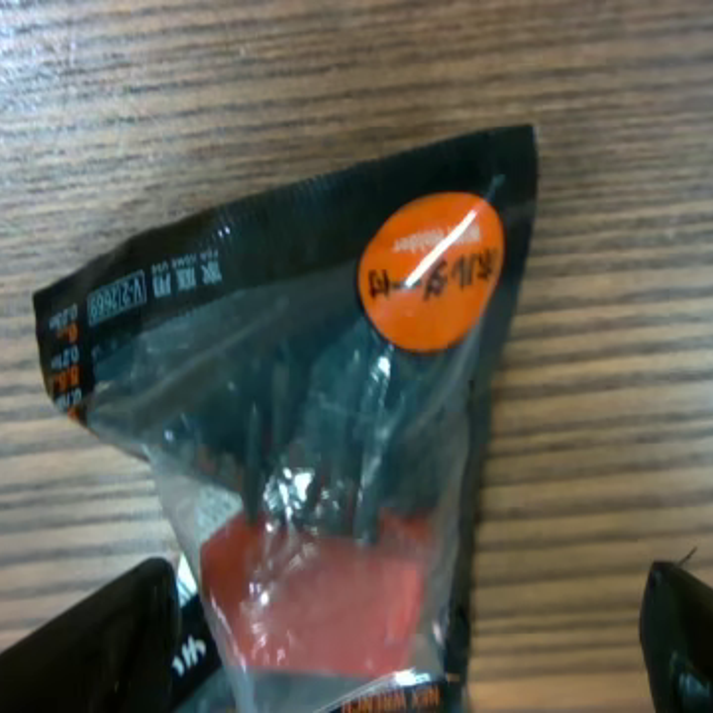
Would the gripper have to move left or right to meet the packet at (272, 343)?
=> My answer: left.
